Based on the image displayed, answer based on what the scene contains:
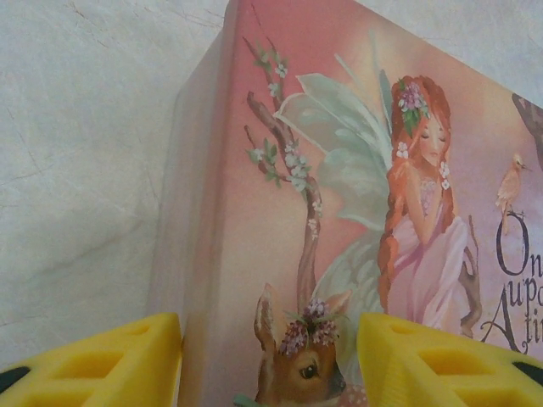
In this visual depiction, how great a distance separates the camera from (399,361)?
2.61 inches

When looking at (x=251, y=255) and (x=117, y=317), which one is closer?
(x=251, y=255)

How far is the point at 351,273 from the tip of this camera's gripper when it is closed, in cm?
2.8

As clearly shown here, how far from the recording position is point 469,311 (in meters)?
0.12

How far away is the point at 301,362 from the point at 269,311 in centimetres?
1.7

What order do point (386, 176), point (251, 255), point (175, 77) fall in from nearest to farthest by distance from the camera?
1. point (251, 255)
2. point (386, 176)
3. point (175, 77)

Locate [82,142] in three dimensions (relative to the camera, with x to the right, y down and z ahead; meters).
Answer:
(-0.079, -0.027, 0.142)

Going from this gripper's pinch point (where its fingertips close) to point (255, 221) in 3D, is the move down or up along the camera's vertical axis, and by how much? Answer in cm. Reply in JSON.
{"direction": "up", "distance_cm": 3.1}

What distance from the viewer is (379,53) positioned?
109 millimetres

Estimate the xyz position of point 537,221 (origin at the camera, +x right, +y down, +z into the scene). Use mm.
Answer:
(124, 8, 151)

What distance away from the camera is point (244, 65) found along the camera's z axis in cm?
8.6

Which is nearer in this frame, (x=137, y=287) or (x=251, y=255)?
(x=251, y=255)

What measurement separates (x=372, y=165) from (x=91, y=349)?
0.09 metres

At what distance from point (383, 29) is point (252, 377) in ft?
0.37

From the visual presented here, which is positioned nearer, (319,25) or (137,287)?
(319,25)

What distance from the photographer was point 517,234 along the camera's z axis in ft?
0.47

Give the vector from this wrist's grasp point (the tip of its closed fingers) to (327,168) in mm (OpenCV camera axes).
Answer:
(16, -45, 1)

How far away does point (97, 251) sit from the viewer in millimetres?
141

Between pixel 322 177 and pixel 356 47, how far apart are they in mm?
46

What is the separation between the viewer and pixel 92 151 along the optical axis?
0.14m

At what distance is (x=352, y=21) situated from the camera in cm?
10.4

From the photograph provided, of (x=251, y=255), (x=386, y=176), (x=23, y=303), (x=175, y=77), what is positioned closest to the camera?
(x=251, y=255)

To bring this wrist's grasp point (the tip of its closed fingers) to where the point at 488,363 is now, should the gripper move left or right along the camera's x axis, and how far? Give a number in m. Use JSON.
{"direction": "right", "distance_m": 0.042}

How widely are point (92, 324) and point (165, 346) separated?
79 mm

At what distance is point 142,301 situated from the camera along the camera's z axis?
148mm

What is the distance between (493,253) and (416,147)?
59mm

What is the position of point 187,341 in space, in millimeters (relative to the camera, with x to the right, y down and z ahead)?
(-21, 36, 86)
